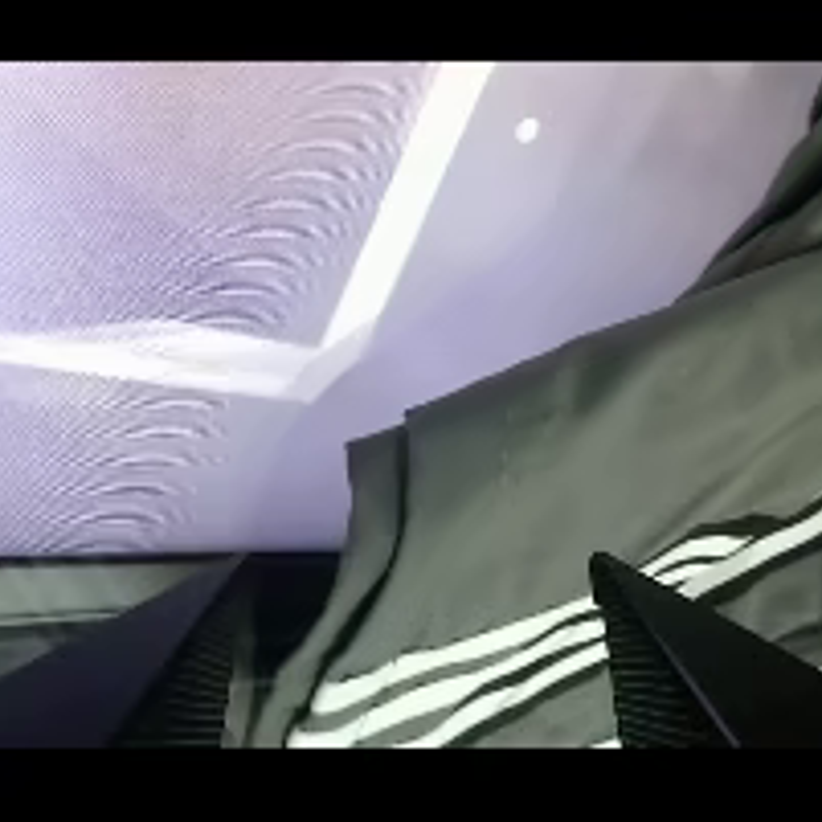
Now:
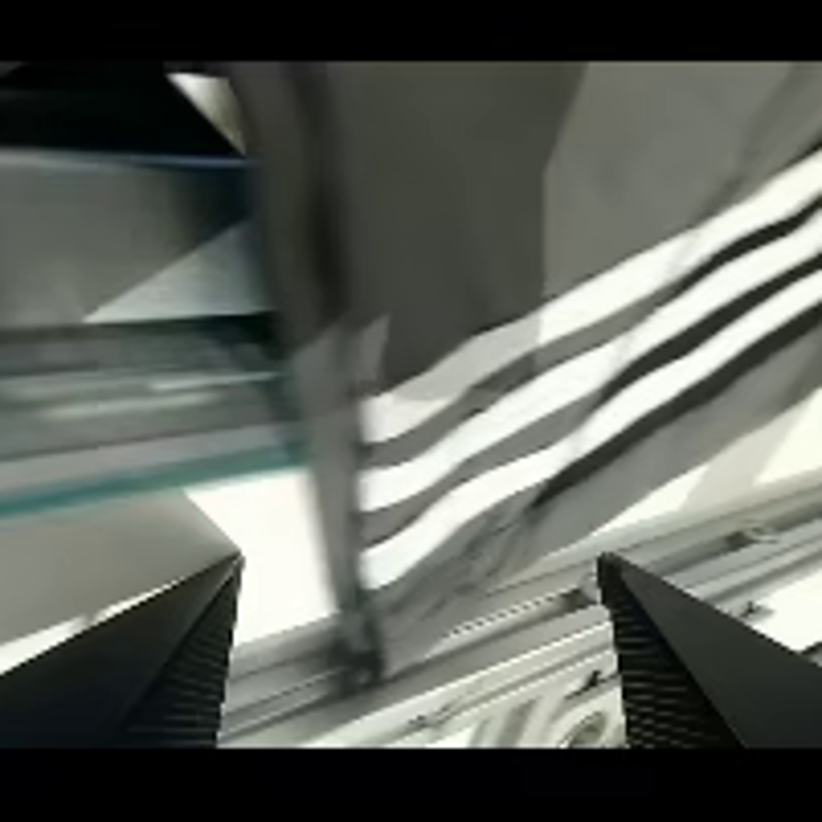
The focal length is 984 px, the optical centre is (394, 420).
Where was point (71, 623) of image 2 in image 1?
out of view
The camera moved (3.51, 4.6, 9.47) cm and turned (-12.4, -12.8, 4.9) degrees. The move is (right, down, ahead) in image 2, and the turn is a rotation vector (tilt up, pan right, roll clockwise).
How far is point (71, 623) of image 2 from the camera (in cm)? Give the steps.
Match in image 1: out of view, so can't triangulate
Depth ≈ 15.8 cm
